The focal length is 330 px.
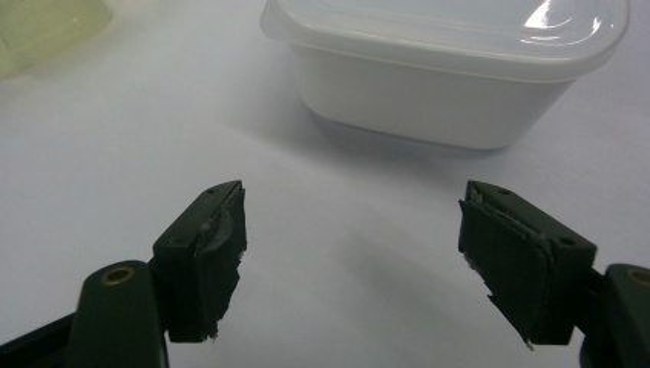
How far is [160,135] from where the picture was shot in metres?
0.18

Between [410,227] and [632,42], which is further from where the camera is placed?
[632,42]

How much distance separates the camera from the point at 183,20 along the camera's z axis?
0.710ft

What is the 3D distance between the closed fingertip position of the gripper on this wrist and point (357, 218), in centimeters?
3.9

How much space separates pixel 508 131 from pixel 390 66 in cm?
6.1

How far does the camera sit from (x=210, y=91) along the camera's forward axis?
0.19 m

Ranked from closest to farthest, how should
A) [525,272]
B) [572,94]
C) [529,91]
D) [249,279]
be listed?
[525,272] → [529,91] → [249,279] → [572,94]

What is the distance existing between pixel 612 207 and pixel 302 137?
145 mm

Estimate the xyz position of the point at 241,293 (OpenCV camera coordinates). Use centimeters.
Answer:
(-3.4, 4.6, 13.9)

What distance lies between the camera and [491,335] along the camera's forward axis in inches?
5.02

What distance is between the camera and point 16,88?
0.653 ft

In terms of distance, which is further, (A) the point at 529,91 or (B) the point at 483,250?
(A) the point at 529,91

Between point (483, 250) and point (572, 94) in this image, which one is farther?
point (572, 94)

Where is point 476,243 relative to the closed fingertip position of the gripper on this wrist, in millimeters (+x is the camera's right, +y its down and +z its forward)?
(31, 7, -24)

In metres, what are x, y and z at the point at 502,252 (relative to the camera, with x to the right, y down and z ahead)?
(0.042, 0.016, 0.078)

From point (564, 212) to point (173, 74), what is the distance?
8.52 inches

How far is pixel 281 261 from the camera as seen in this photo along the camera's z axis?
144 mm

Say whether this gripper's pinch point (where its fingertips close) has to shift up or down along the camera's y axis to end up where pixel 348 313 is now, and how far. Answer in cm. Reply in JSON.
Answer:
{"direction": "down", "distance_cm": 4.3}

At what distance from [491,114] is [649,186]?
0.09 metres

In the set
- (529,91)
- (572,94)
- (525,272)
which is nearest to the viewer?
(525,272)

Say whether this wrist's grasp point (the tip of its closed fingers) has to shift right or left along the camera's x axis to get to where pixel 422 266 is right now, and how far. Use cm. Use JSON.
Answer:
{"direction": "right", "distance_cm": 3.3}

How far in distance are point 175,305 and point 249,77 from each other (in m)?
0.15

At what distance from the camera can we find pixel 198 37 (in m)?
0.21

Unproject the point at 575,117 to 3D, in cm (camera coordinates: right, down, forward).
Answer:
(12.8, -3.4, 16.8)

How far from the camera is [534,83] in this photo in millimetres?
114

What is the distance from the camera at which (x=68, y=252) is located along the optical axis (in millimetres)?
152
